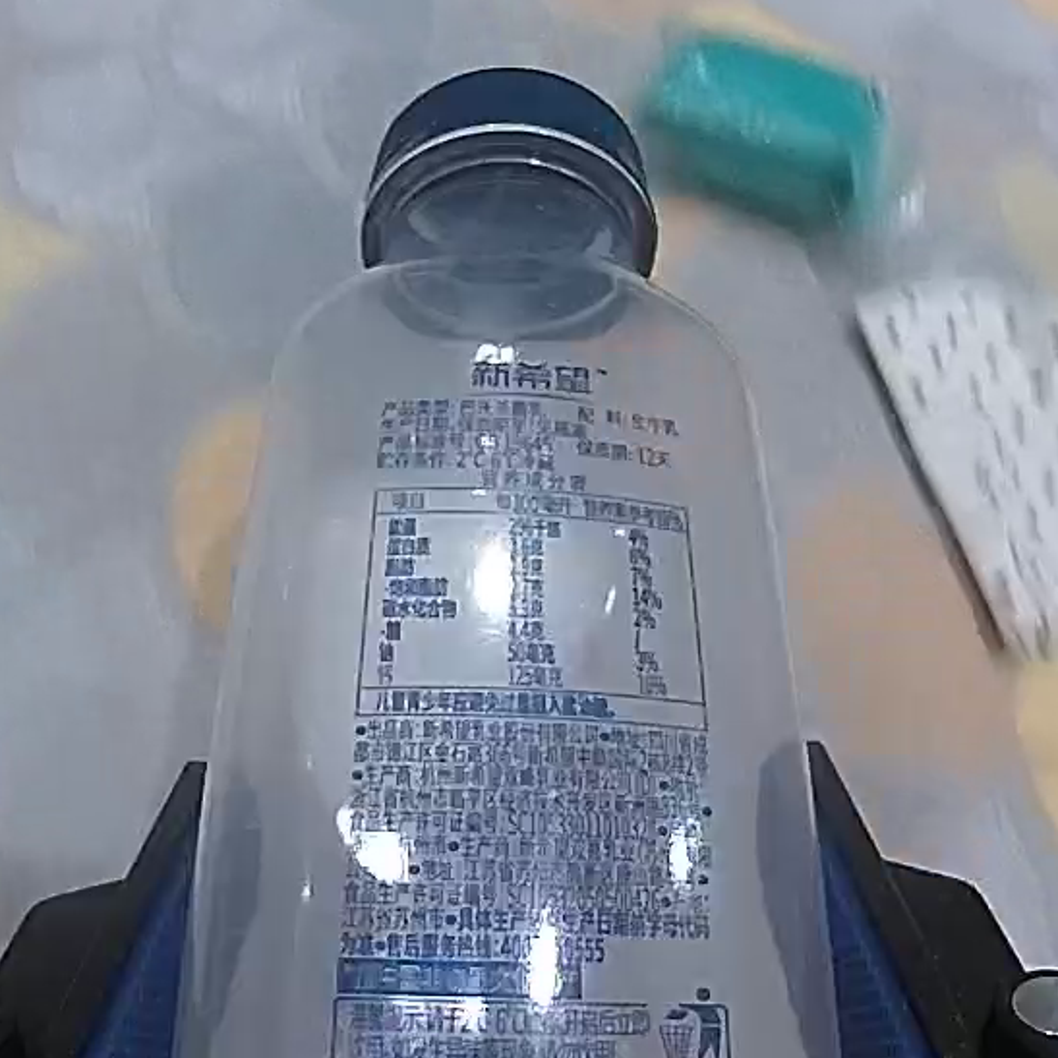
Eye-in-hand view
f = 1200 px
- To place the teal packet at the horizontal centre of the image, should we move it left or right?
A: right
B: left
- B
- Compared with 12 centimetres, is the teal packet wider?
A: No
B: Yes
- A
